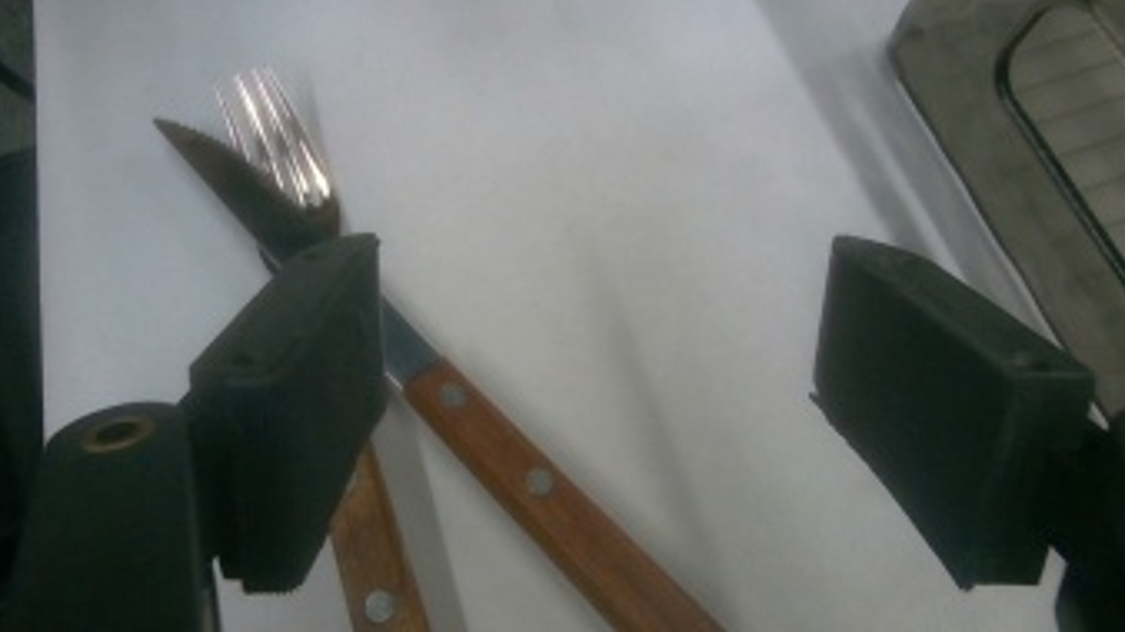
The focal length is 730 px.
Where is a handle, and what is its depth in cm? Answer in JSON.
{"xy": [617, 573], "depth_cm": 14.8}
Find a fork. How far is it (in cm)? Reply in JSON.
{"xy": [274, 141], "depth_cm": 20.7}
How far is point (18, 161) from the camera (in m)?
0.38
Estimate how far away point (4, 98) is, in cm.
105.1
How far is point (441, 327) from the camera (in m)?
0.18
